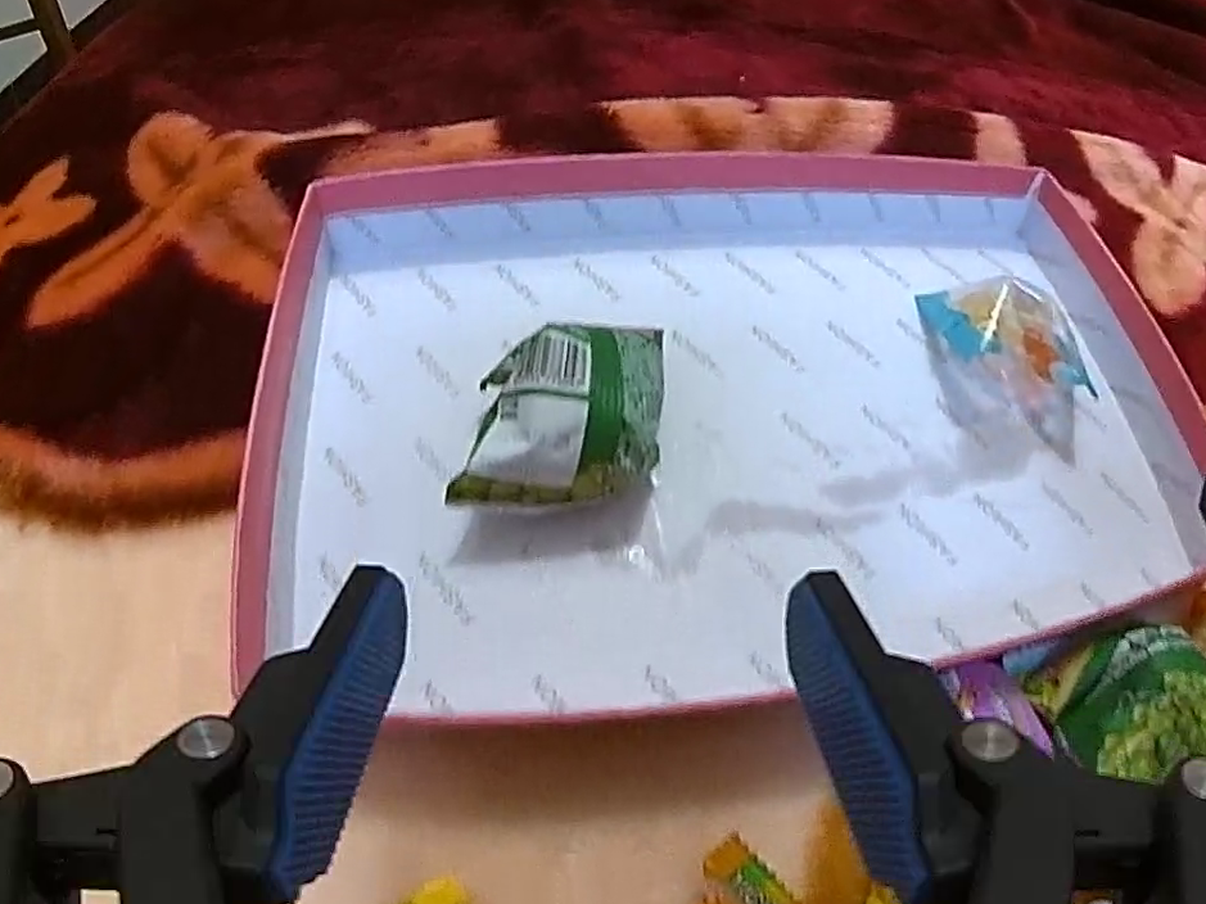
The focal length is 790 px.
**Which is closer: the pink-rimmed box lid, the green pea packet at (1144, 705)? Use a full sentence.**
The pink-rimmed box lid and the green pea packet at (1144, 705) differ in depth, and the closer of them is the green pea packet.

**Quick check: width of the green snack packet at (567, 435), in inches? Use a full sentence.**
The width across the green snack packet at (567, 435) works out to 1.8 inches.

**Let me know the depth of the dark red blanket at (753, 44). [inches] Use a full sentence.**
In camera coordinates, the dark red blanket has a depth of 16.2 inches.

